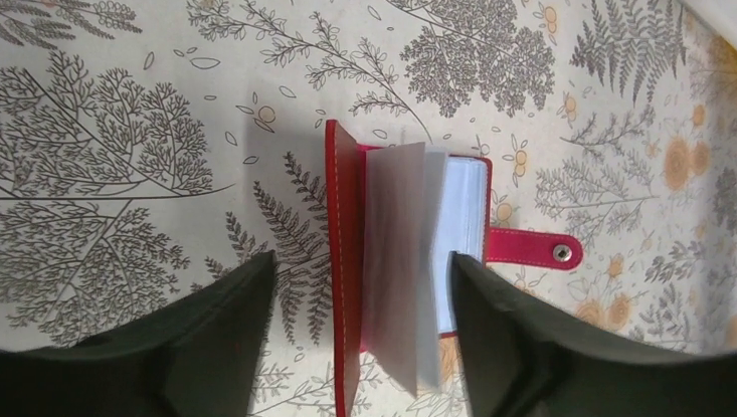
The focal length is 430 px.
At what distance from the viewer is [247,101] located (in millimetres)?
186

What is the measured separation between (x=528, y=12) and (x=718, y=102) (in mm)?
267

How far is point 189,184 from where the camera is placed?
17.6 cm

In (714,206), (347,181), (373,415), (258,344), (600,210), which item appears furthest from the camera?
(714,206)

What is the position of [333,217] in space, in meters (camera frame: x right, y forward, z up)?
(-0.012, 0.142, -0.003)

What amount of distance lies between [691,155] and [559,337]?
1.330 feet

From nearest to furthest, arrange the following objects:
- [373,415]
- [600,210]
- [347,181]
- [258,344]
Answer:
[258,344], [347,181], [373,415], [600,210]

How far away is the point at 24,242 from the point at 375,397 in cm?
17.1

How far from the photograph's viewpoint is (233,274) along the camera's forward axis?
11.5cm

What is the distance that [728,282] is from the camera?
1.429 feet

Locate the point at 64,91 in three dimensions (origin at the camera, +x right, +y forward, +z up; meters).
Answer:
(-0.109, 0.154, 0.042)

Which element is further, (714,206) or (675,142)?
(714,206)

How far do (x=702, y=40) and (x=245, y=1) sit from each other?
15.89 inches

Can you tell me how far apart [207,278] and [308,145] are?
0.242 ft

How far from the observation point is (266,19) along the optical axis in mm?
188

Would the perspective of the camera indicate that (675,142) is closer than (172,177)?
No

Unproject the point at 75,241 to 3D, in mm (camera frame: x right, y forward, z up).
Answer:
(-108, 158, -12)

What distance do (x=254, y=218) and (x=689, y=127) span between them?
0.388 meters

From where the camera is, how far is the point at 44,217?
0.502 feet

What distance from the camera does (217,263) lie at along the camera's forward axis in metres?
0.184

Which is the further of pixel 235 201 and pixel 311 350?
pixel 311 350

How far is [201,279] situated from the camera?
0.181m

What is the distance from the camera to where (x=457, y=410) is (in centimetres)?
25.9
